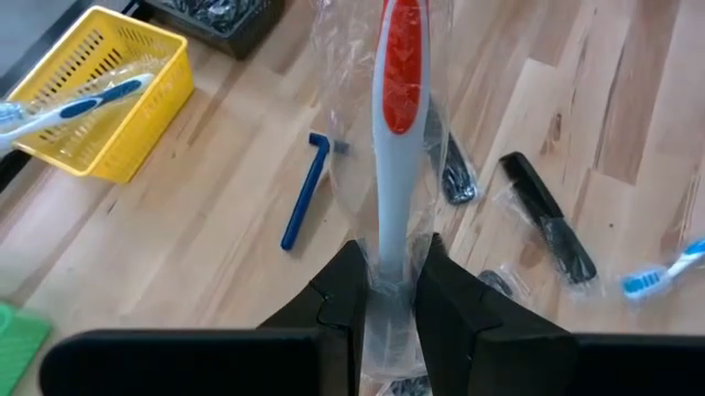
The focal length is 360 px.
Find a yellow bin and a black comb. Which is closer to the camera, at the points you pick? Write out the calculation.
Yellow bin: at (108, 40), depth ≈ 36.0 cm
Black comb: at (574, 260), depth ≈ 29.9 cm
Depths: 29.9 < 36.0
Answer: black comb
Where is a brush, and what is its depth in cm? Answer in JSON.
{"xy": [644, 284], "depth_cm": 28.5}
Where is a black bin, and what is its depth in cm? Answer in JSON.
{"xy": [236, 42], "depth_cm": 35.2}
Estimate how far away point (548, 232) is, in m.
0.309
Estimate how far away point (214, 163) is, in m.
0.345
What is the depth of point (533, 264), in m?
0.304
